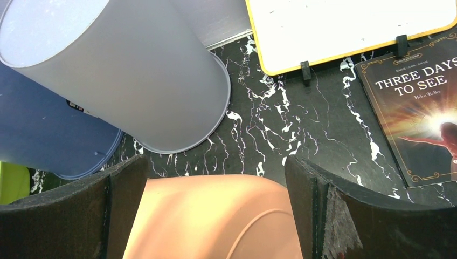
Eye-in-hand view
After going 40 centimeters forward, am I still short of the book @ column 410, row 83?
no
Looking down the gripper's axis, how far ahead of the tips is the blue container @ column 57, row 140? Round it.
I'd say 18 centimeters.
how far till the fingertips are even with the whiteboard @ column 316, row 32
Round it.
I'd say 29 centimeters.
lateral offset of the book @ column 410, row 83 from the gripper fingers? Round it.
Should be 29 centimeters right.
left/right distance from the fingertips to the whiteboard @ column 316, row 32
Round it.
Roughly 16 centimeters right for the whiteboard @ column 316, row 32.
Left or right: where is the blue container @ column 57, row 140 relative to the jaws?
Left, that's it.
